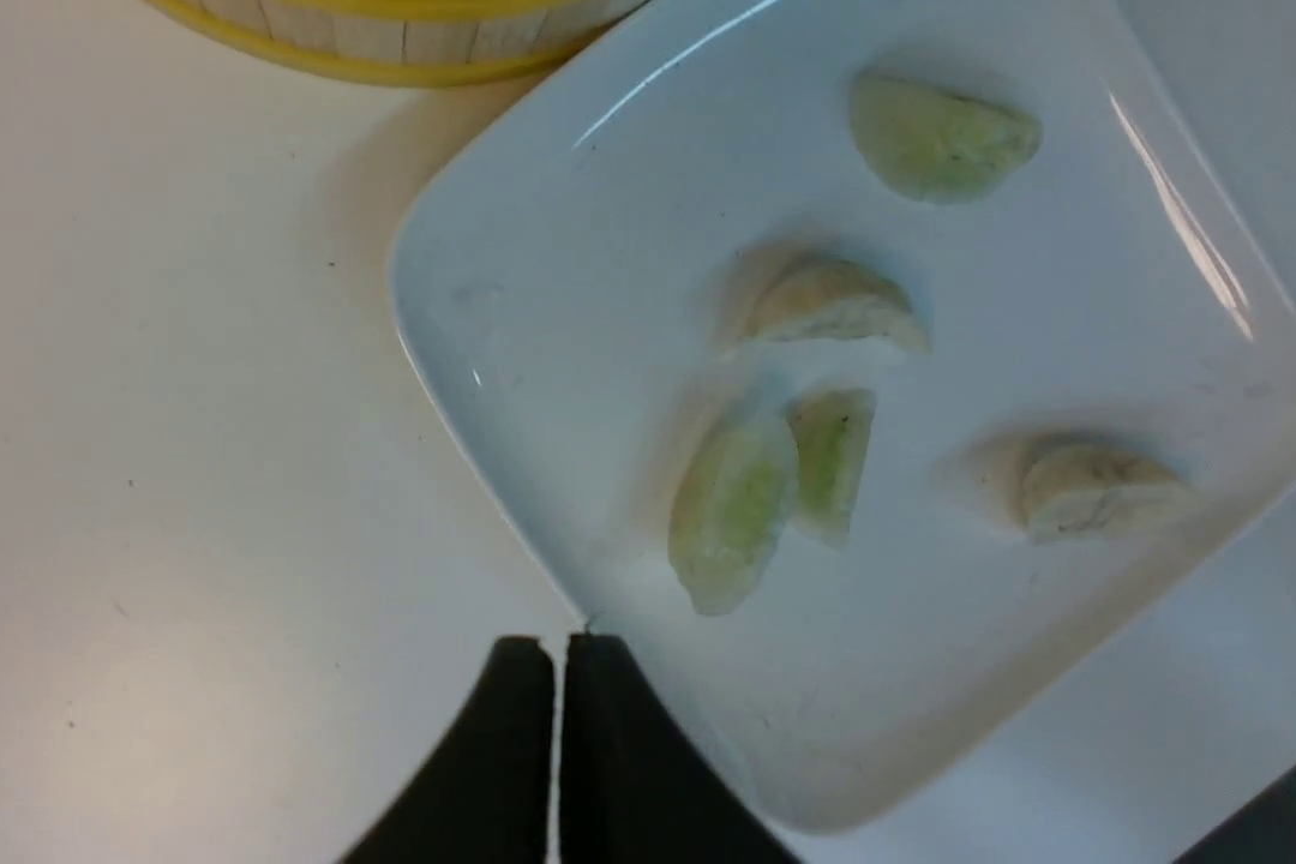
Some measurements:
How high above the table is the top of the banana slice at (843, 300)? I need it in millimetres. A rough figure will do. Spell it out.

Twenty-seven millimetres

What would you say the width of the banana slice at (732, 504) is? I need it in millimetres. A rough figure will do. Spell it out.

Thirty-three millimetres

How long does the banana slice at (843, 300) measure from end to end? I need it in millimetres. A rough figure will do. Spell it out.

Forty-three millimetres

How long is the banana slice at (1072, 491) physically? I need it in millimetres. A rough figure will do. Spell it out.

Forty-nine millimetres

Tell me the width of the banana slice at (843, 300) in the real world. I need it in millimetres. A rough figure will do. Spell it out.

Twenty-three millimetres

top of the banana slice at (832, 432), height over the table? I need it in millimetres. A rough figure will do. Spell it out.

Eighteen millimetres

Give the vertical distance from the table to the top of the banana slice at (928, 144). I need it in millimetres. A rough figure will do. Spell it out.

Twenty-six millimetres

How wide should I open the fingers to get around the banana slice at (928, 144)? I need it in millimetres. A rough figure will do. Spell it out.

Thirty-one millimetres

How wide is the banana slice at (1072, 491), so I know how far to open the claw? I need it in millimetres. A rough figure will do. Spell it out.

Twenty-seven millimetres

